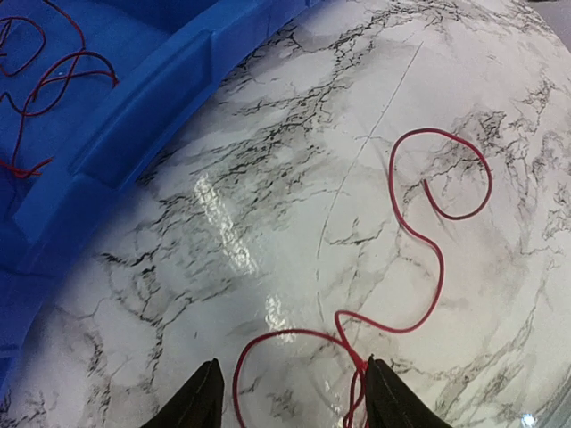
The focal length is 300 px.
Depth reading at pixel (440, 143)? Round it.
17 centimeters.

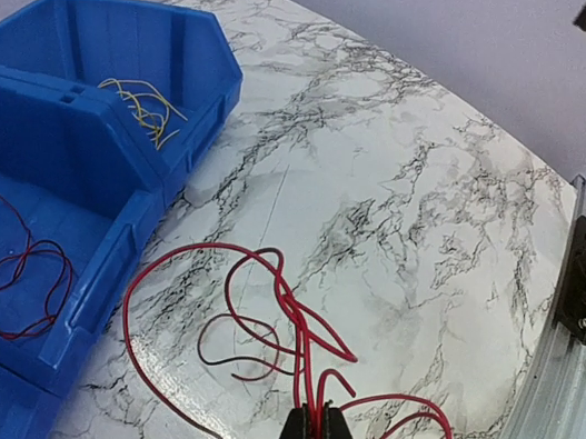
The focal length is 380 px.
Depth reading at pixel (146, 33)? Round it.
31 centimeters.

